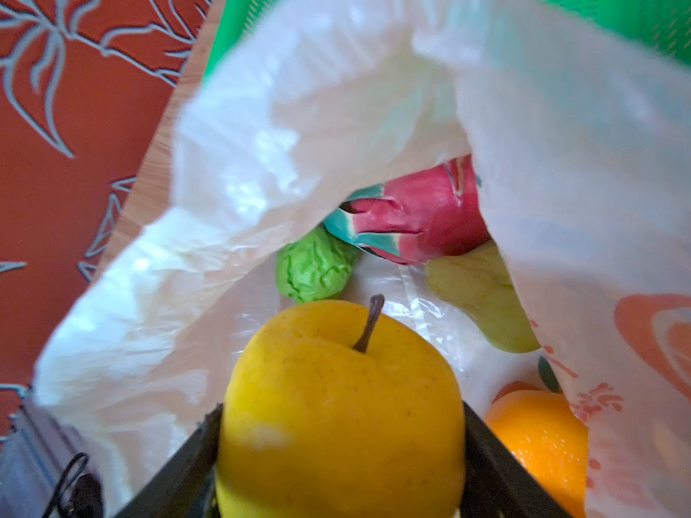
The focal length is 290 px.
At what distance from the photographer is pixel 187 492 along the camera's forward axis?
2.69 inches

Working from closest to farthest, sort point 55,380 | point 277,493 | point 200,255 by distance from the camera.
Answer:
1. point 277,493
2. point 200,255
3. point 55,380

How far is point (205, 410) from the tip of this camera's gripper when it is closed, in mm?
119

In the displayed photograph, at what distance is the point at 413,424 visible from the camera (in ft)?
0.22

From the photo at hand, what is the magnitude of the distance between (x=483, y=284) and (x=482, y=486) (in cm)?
10.9

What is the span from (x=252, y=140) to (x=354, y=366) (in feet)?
0.18

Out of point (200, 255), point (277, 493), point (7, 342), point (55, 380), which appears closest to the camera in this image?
point (277, 493)

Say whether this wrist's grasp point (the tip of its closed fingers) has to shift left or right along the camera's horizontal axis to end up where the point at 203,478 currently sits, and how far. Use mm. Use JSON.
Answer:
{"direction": "left", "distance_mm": 34}

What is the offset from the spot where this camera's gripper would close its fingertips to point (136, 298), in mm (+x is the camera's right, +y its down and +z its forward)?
(-75, -34, 11)

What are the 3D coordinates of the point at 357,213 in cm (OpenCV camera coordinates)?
(0.8, -3.0, 20.3)

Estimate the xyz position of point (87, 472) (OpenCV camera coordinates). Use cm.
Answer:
(-31.8, 24.5, 35.9)

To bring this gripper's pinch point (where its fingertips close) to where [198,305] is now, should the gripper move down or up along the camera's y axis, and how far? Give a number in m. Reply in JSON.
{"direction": "up", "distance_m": 0.029}

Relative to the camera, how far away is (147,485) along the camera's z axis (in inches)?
2.48

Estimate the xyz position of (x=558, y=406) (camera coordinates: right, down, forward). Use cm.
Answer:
(11.3, 7.3, 15.7)

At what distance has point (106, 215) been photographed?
48.8cm

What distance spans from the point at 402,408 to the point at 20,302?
2.012 feet

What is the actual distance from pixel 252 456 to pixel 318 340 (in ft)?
0.09

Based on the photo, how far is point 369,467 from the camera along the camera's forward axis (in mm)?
63

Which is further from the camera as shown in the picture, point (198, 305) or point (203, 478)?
point (198, 305)

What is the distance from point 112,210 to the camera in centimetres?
49.4

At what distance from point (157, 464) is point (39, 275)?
0.47 meters

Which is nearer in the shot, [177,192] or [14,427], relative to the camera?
[177,192]

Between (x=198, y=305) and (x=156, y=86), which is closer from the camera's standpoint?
(x=198, y=305)

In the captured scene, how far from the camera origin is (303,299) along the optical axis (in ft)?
0.76

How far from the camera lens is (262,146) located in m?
0.06

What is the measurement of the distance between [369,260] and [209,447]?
0.20 m

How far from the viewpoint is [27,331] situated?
443mm
